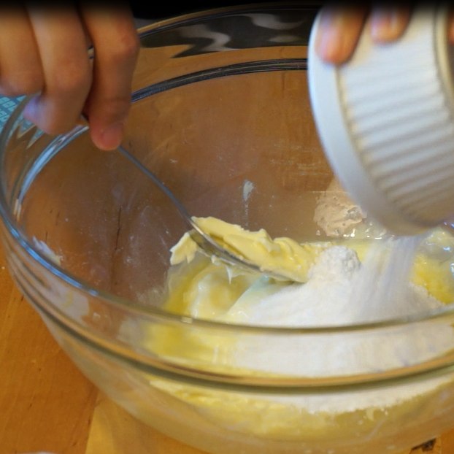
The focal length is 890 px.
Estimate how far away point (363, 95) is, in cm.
26.3
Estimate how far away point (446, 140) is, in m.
0.261
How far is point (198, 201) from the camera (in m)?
0.408
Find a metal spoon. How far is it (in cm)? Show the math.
Pixel: (193, 225)
Opposite edges: (81, 119), (291, 279)
Size in the image = √((291 - 81)² + (279 - 119)²) = 264 px
True size ≈ 11.5 cm
Depth = focal length × true size / size in the image = 890 × 11.5 / 264 = 38.8 cm
